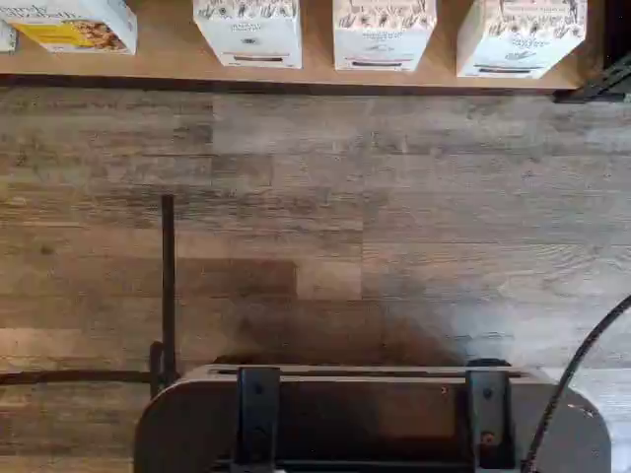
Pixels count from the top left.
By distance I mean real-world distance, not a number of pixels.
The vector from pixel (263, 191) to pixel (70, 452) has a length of 0.530 m.
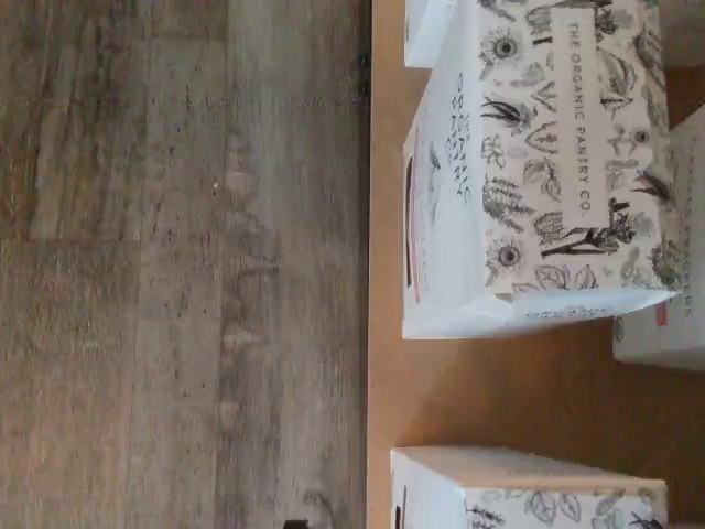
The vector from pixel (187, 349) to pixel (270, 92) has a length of 0.188 m.
